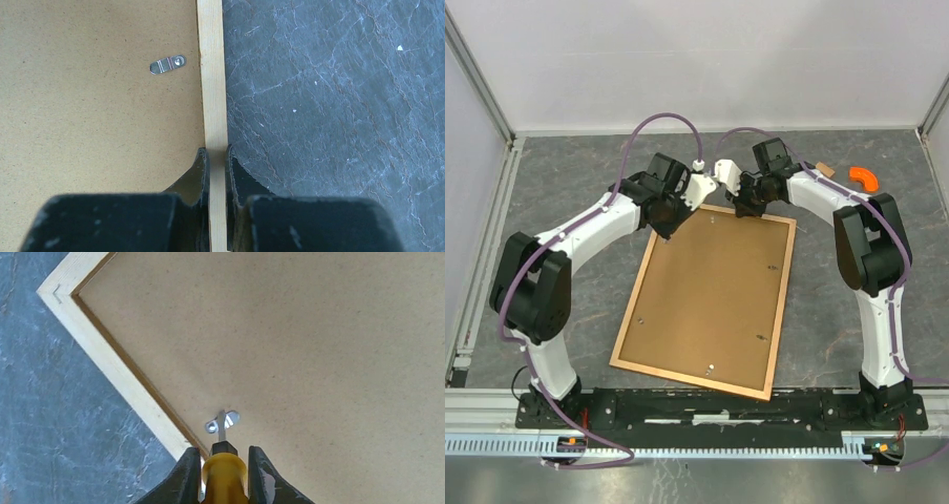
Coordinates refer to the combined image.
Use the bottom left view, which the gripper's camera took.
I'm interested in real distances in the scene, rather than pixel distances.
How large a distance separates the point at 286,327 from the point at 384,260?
5.5 centimetres

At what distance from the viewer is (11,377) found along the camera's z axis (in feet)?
0.833

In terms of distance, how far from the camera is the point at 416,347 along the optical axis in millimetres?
184

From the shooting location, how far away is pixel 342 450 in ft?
0.677

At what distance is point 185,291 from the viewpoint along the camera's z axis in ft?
0.666

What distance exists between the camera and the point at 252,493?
0.094 metres

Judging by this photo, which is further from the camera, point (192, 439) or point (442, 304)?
point (192, 439)

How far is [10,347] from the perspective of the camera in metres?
0.248

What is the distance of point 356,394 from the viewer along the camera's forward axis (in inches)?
7.74

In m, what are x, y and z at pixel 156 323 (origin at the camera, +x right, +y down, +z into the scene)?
(-0.037, -0.030, 0.211)

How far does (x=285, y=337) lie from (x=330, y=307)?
0.089 feet

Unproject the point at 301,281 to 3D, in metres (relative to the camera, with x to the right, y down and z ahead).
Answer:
(0.039, -0.047, 0.188)

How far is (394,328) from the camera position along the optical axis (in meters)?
0.184

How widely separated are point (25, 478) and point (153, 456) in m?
0.109

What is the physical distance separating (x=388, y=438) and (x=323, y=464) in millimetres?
39

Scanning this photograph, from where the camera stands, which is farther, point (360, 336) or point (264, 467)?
point (360, 336)

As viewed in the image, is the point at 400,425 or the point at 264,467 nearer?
the point at 264,467
